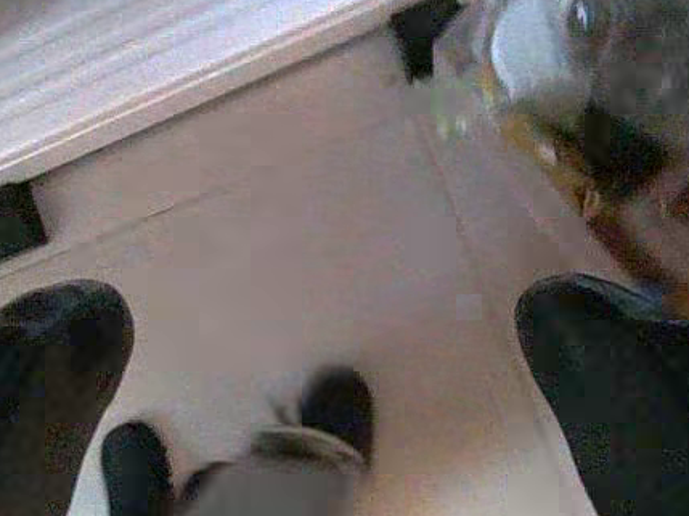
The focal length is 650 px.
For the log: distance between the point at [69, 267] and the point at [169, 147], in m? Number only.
0.176
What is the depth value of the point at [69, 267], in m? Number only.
0.702
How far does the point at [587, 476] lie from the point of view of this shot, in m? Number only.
0.090
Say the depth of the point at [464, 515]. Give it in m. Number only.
0.638
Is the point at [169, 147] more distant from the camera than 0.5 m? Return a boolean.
true
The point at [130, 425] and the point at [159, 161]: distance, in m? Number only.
0.283
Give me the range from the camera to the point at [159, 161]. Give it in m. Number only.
0.691
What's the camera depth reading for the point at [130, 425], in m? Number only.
0.671
